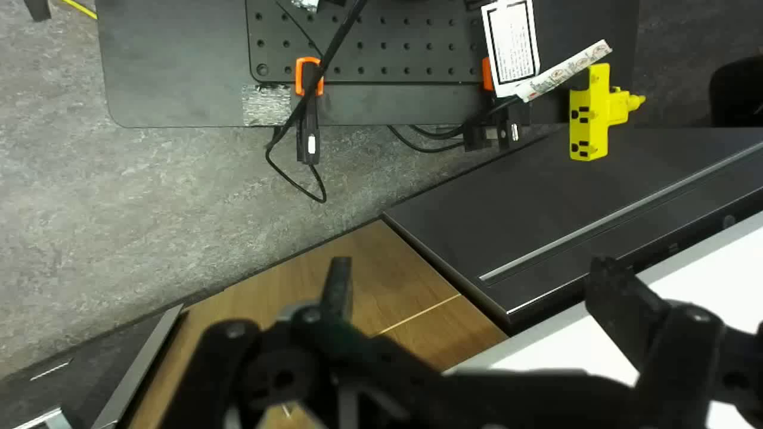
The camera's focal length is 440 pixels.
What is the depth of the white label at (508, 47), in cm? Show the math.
True size ≈ 5.3 cm
Opposite edges: (488, 50), (537, 43)
Size in the image = sqrt((537 - 488)^2 + (50 - 43)^2) = 49 px
Distance = focal length * true size / size in the image = 440 * 5.3 / 49 = 47.6 cm
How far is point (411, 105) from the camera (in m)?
0.496
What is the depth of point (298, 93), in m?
0.445
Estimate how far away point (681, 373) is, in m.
0.087
